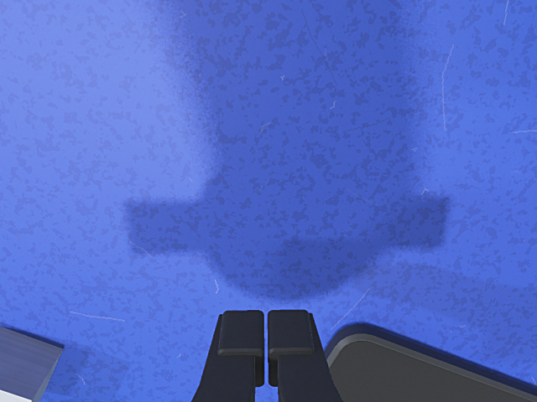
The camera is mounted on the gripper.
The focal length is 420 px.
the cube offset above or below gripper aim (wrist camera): 3.9cm down.
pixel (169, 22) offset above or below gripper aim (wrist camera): 7.3cm up.
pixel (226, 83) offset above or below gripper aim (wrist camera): 5.6cm up.
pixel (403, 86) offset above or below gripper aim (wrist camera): 5.5cm up.
